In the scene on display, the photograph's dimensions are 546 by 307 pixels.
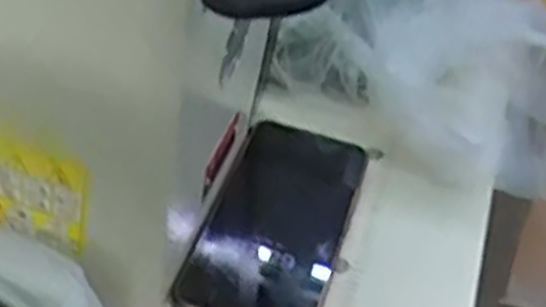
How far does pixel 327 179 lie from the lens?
613mm

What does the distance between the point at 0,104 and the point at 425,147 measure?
0.881 ft

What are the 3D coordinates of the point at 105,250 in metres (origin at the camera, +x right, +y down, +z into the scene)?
(-0.080, 0.046, 0.424)

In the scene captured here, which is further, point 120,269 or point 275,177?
point 275,177

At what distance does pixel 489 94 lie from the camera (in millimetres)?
580

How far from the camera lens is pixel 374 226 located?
20.72 inches

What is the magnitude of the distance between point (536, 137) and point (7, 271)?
1.302ft

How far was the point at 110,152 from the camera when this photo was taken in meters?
0.387

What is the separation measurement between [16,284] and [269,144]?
241 mm

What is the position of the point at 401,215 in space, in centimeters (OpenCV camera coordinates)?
(7.7, 3.7, 54.3)

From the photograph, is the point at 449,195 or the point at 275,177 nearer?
the point at 449,195

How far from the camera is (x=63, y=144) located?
1.259 ft

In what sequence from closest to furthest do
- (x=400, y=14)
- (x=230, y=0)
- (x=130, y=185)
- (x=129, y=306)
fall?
(x=230, y=0)
(x=130, y=185)
(x=129, y=306)
(x=400, y=14)

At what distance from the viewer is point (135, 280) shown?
440 millimetres

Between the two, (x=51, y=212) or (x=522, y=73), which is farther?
(x=522, y=73)

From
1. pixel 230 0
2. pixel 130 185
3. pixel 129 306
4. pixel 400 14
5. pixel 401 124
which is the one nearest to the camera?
pixel 230 0

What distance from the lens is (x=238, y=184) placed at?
644mm

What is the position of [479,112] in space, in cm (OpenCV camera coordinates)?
(13.2, -2.6, 57.5)

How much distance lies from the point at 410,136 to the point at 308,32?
0.106 m

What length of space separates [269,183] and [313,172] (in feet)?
0.128

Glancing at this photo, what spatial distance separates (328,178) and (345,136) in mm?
49

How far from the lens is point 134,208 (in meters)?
0.413

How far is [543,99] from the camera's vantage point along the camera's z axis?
580 millimetres
